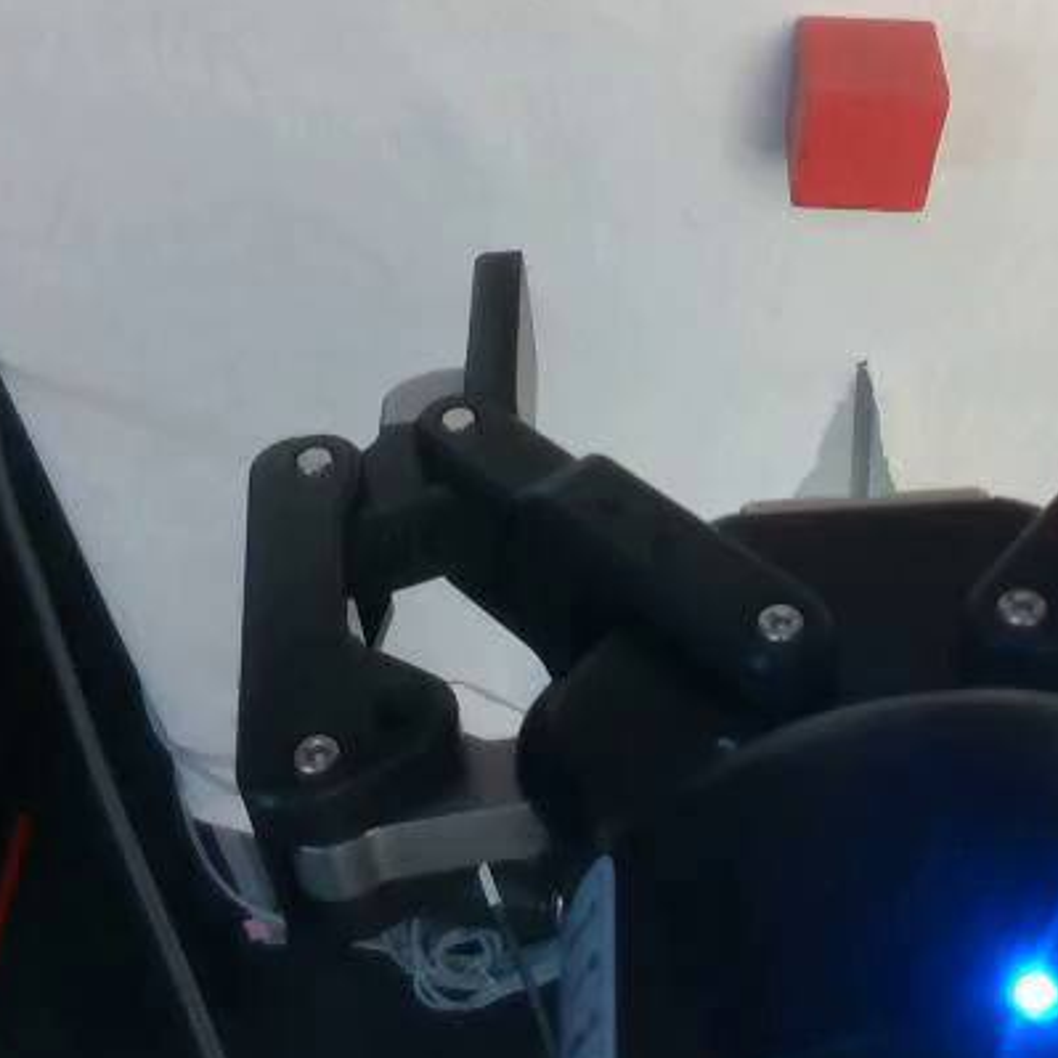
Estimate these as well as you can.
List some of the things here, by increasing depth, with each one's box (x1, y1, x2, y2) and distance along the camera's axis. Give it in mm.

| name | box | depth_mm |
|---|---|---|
| red cube | [788, 16, 949, 212] | 553 |
| coiled white cable | [353, 917, 559, 1013] | 1084 |

